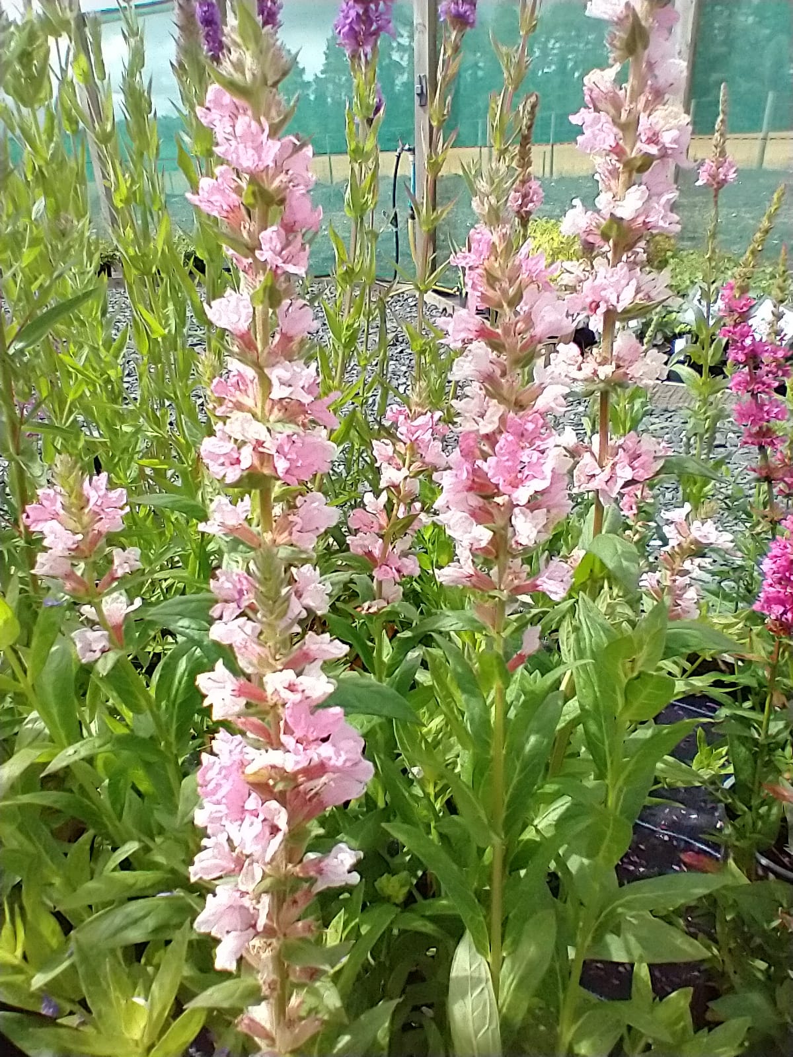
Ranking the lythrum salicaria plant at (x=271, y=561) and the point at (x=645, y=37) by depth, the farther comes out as the point at (x=645, y=37).
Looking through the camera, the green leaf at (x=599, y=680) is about 16 in away.
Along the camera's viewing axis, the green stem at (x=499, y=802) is 17 in out.
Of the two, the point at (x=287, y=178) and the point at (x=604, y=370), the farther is the point at (x=604, y=370).
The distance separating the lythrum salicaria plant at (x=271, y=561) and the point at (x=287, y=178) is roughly 5 in.
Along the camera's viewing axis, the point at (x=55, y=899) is 18 in out.
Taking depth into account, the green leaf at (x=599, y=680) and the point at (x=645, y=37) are 10 in apart.
